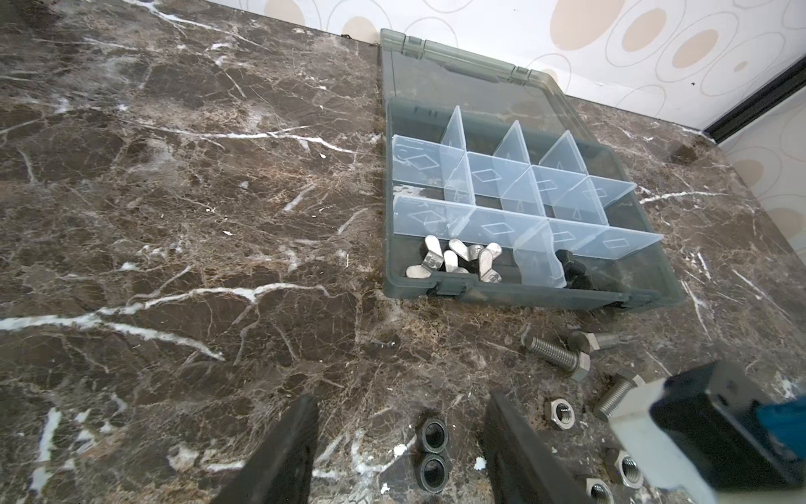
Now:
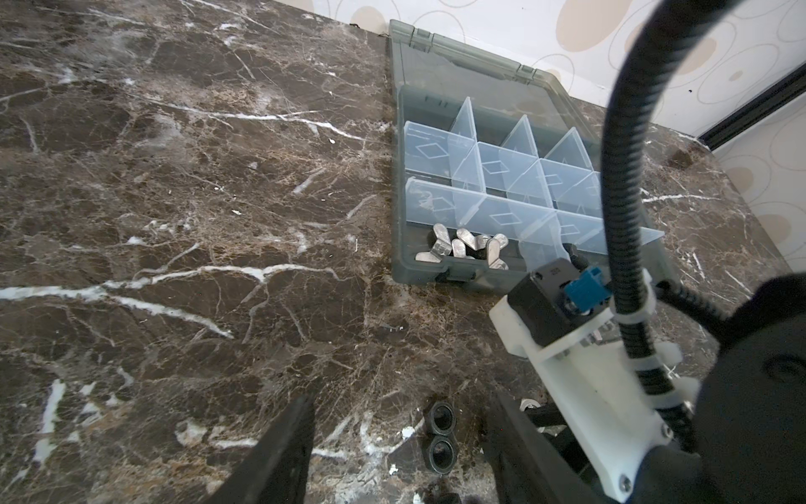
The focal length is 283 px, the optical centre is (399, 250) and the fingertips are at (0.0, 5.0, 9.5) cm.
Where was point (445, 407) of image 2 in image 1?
[437, 424]
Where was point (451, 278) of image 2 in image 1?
[441, 292]
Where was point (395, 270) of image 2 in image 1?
[386, 286]
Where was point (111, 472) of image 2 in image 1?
[105, 499]
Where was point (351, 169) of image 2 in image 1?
[341, 183]
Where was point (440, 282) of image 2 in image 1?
[432, 296]
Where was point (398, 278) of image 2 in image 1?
[389, 293]
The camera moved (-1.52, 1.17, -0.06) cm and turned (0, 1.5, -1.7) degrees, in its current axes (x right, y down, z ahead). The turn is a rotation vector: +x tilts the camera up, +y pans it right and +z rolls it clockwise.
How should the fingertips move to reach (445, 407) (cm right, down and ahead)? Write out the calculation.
In image 1: (437, 424)
Lens distortion: small
Corrected for the turn = (437, 424) rotated by (0, -1.5, 1.7) degrees = (424, 424)
Shift in x = 424 - 445 = -21 px
Pixels from centre = 424 - 399 = 25 px
Depth = (focal length × move right - pixels from centre × move ahead) / shift = (283 × (-1.52) - 25 × (-0.06)) / (-21) = (-430.16 - (-1.5)) / (-21) = -428.66 / (-21) = 20.4 cm
Right of the camera ≈ 3.3 cm
Down from the camera ≈ 10.6 cm
Offset = (right, down, depth) - fingertips = (3.3, 10.6, 20.4) - (0.0, 5.0, 9.5) = (3.3, 5.6, 10.9) cm
Is that point where the fingertips would close? no
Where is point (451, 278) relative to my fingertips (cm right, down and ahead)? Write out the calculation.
In image 1: (441, 292)
Lens distortion: small
Corrected for the turn = (441, 292) rotated by (0, -1.5, 1.7) degrees = (432, 293)
Shift in x = 432 - 451 = -19 px
Pixels from centre = 432 - 399 = 33 px
Depth = (focal length × move right - pixels from centre × move ahead) / shift = (283 × (-1.52) - 33 × (-0.06)) / (-19) = (-430.16 - (-1.98)) / (-19) = -428.18 / (-19) = 22.5 cm
Right of the camera ≈ 4.1 cm
Down from the camera ≈ 2.0 cm
Offset = (right, down, depth) - fingertips = (4.1, 2.0, 22.5) - (0.0, 5.0, 9.5) = (4.1, -3.0, 13.0) cm
Is that point where the fingertips would close? no
